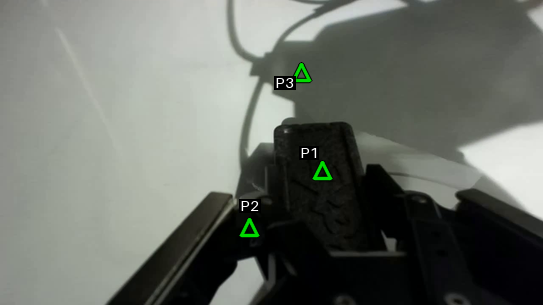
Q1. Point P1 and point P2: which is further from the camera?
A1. point P1

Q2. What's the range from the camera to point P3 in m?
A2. 0.286 meters

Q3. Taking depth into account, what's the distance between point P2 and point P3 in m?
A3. 0.201 meters

